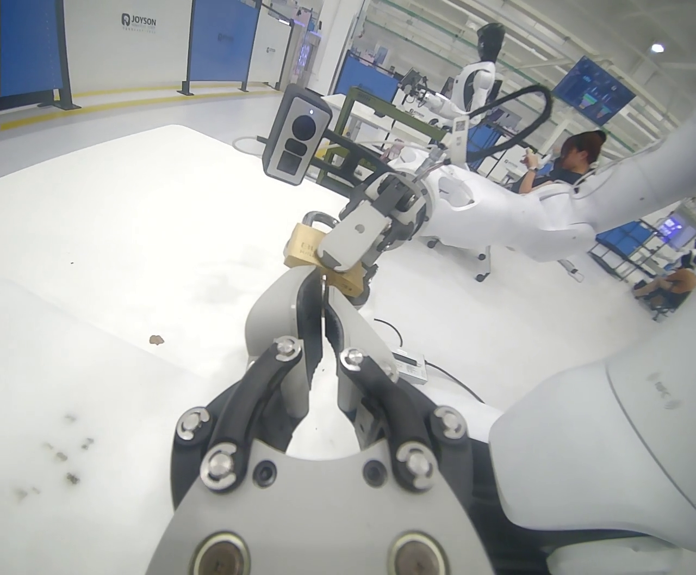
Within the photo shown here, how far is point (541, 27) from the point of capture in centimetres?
326.4

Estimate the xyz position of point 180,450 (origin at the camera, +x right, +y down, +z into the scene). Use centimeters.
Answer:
(-3.8, 4.1, 6.5)

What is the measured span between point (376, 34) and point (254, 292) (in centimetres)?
581.2

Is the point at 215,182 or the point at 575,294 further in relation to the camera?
the point at 575,294

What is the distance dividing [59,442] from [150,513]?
0.09 metres

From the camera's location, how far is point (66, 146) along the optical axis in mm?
1393

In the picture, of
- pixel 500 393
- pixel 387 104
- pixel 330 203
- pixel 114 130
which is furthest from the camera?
pixel 114 130

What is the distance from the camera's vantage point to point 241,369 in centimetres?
27.4

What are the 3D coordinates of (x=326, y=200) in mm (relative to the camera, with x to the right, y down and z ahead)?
(-6, -222, 641)

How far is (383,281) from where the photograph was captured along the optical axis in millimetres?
1597

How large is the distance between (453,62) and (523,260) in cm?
369.0

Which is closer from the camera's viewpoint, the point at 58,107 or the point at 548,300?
the point at 58,107

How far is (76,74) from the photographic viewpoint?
1657 millimetres

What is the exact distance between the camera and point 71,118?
1.60 m

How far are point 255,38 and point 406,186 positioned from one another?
186.93 inches

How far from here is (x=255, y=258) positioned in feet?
1.32

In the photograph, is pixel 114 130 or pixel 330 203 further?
pixel 114 130

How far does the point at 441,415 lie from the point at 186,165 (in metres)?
0.62

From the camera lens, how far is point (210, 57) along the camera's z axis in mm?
2837

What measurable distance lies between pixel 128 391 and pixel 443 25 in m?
5.95

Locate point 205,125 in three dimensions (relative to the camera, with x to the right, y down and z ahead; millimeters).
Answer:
(-1151, -1538, 2357)

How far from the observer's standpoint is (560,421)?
0.29 m

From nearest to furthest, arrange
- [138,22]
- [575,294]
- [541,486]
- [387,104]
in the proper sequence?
[541,486], [387,104], [138,22], [575,294]
